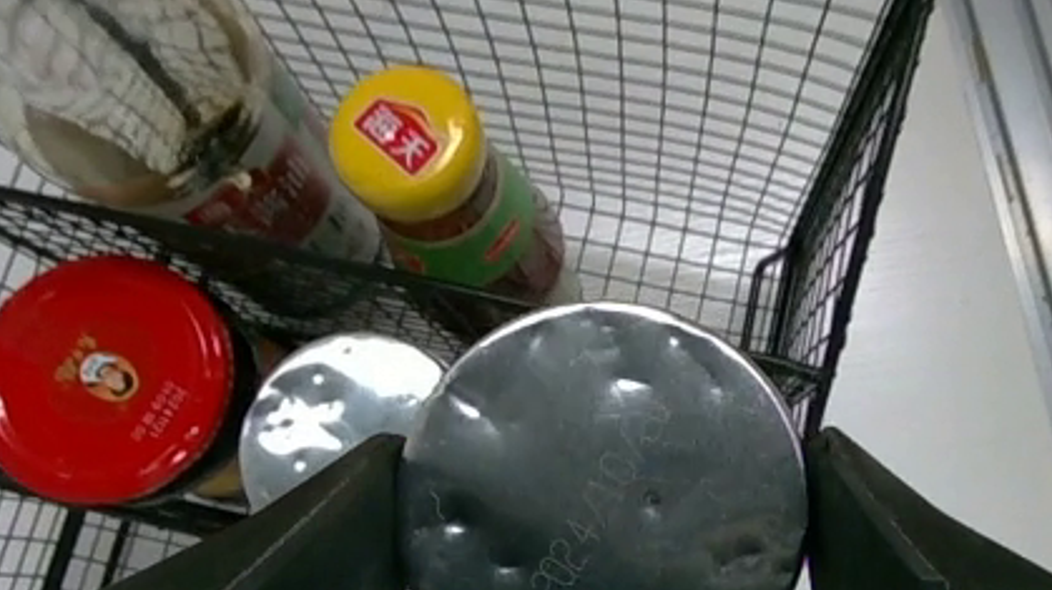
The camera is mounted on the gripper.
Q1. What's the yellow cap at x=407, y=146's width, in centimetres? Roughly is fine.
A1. about 3 cm

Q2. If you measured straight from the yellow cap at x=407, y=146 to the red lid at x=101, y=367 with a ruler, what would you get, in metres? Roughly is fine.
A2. about 0.11 m

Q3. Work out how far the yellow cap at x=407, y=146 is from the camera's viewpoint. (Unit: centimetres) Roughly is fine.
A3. about 21 cm

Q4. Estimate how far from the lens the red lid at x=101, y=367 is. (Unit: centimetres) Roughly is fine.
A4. about 26 cm

